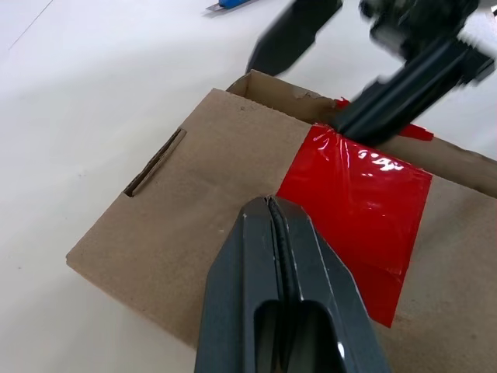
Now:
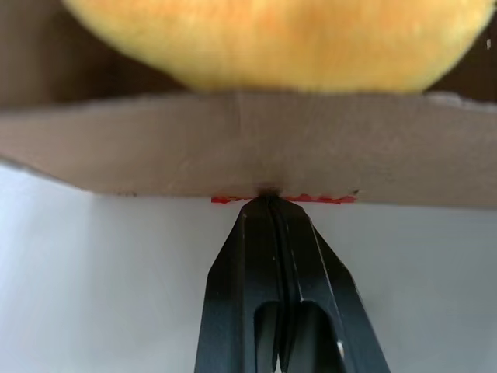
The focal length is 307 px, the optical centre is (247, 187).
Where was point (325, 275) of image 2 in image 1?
on the gripper
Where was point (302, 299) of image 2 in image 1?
on the gripper
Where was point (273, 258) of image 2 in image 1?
on the gripper
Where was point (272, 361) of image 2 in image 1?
on the gripper
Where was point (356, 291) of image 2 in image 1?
on the gripper
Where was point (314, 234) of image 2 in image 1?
on the gripper
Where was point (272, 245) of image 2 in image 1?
on the gripper
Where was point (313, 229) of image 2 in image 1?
on the gripper
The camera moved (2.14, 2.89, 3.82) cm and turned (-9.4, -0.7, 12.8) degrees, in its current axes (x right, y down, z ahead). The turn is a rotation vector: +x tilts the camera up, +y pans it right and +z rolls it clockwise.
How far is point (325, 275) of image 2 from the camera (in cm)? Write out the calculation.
Match in image 1: it moves with the camera, so can't triangulate
Depth by eye ≈ 6.2 cm
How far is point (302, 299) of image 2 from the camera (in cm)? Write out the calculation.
Match in image 1: it moves with the camera, so can't triangulate
Depth by eye ≈ 5.7 cm
